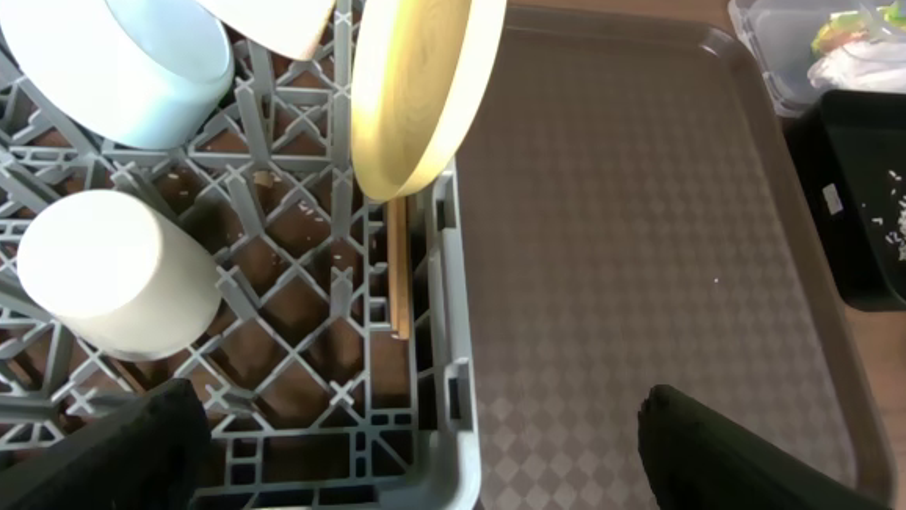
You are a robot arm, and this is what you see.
The sideways correction needed to align the end effector with the white cup at (x=116, y=272) is 13 centimetres left.
The white cup at (x=116, y=272) sits 22 centimetres from the camera.
